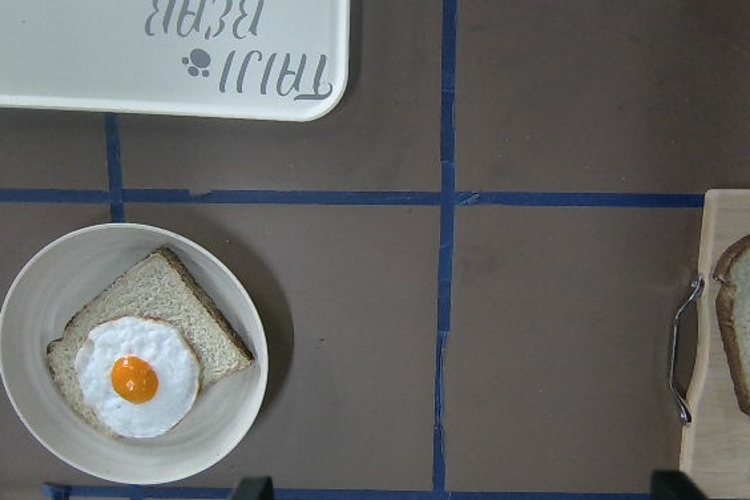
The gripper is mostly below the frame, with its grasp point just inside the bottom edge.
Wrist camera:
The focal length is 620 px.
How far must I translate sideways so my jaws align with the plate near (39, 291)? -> Estimate: 0.286m to the left.
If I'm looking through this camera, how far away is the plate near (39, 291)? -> Roughly 0.452m from the viewpoint.
